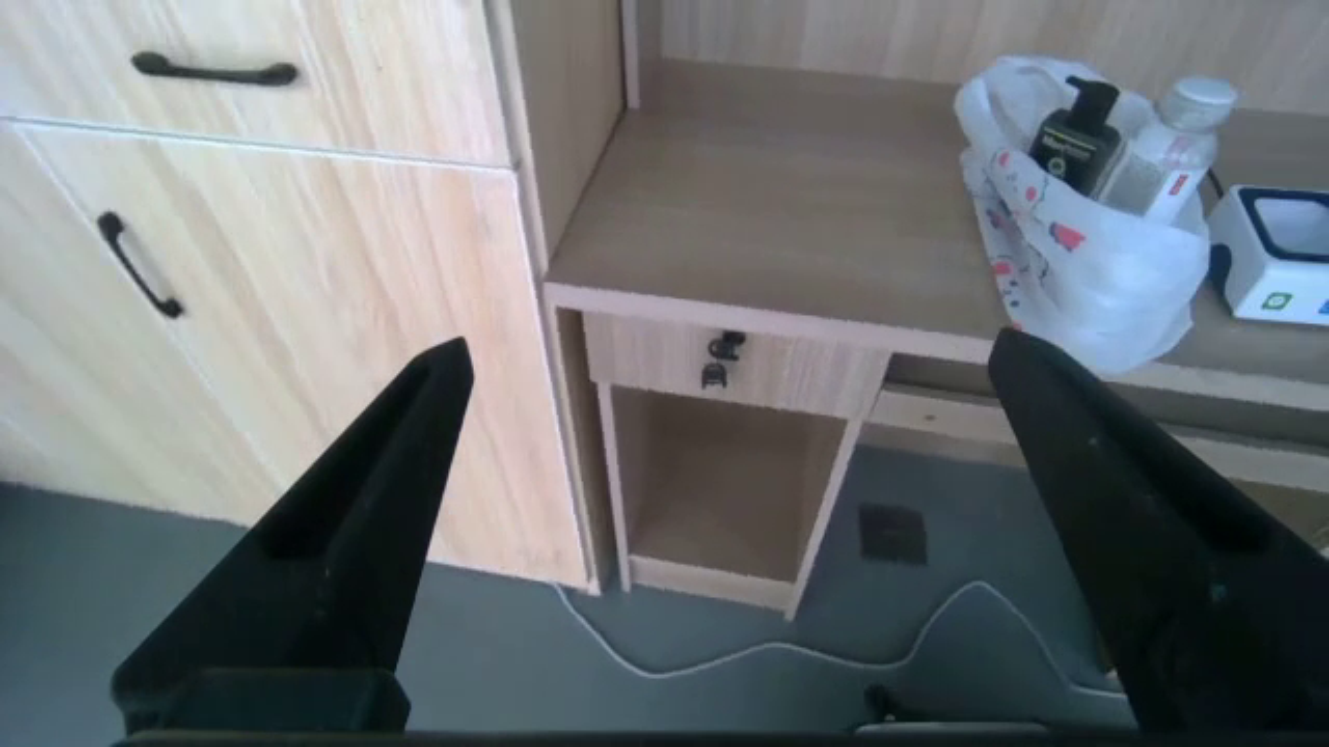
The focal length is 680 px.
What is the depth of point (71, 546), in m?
1.069
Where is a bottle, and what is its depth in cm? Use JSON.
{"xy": [1170, 156], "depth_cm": 42.8}
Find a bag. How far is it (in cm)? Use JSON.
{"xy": [1101, 270], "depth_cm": 43.5}
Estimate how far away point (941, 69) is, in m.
0.755
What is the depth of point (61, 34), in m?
0.460
